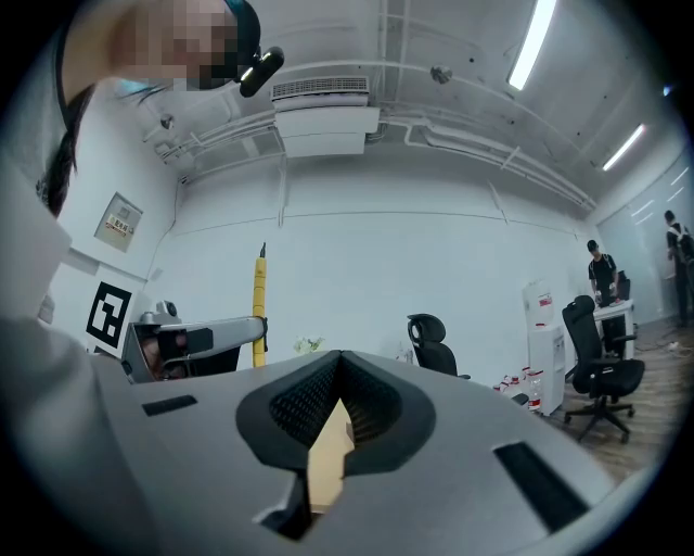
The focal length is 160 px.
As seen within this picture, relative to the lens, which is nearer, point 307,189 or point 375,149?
point 307,189

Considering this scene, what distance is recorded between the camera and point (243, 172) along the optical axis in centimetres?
179.8

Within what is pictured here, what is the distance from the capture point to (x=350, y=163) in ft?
5.86

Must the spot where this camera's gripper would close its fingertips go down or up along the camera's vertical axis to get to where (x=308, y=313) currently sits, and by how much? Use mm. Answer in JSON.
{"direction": "down", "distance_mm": 266}

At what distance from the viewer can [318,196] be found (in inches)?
63.60

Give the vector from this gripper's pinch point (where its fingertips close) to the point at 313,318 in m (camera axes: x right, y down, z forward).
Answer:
(-0.235, 0.304, 1.111)

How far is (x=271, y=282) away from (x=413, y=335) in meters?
1.15

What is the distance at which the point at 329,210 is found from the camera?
1.55 metres

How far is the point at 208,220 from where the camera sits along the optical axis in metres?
1.58

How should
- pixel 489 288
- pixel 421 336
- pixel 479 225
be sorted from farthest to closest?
pixel 479 225
pixel 489 288
pixel 421 336

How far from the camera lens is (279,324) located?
1208mm

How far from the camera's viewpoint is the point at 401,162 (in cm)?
178.9

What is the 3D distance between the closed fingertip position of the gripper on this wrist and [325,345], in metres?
1.16

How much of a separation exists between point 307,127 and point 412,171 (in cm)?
129.6

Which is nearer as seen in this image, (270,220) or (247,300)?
(247,300)

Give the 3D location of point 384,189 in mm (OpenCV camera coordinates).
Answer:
(422, -894, 1627)

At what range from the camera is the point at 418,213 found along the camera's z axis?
1.52 meters

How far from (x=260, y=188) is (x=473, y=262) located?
2.42 m

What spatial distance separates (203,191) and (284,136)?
149.7 centimetres

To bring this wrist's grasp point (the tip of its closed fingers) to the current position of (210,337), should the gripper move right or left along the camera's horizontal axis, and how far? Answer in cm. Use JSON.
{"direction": "left", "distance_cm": 11.7}

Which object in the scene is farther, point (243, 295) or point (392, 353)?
point (243, 295)

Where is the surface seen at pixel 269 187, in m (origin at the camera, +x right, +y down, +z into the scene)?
(-0.882, -0.988, 1.676)

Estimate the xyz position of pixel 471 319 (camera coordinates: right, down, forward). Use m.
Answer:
(1.075, 0.406, 1.163)

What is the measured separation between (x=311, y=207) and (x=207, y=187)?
174.8cm

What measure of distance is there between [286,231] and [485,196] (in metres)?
2.45

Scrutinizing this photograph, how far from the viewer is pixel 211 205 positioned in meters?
1.65

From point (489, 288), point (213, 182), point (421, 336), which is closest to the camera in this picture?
point (421, 336)
